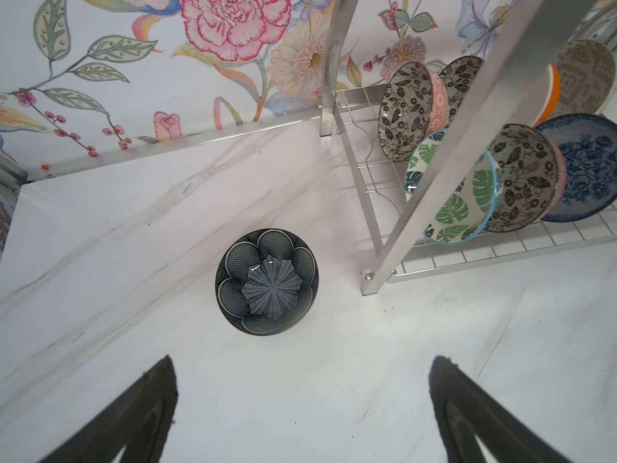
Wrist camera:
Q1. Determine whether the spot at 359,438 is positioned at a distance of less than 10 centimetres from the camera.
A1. No.

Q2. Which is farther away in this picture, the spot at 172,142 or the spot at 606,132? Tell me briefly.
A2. The spot at 172,142 is more distant.

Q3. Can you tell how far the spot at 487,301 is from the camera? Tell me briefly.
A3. About 33.2 centimetres.

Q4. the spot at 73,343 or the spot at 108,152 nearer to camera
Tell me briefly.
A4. That would be the spot at 73,343.

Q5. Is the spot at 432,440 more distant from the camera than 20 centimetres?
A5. Yes.

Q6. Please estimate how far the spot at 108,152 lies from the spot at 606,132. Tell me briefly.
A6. Approximately 70.6 centimetres.

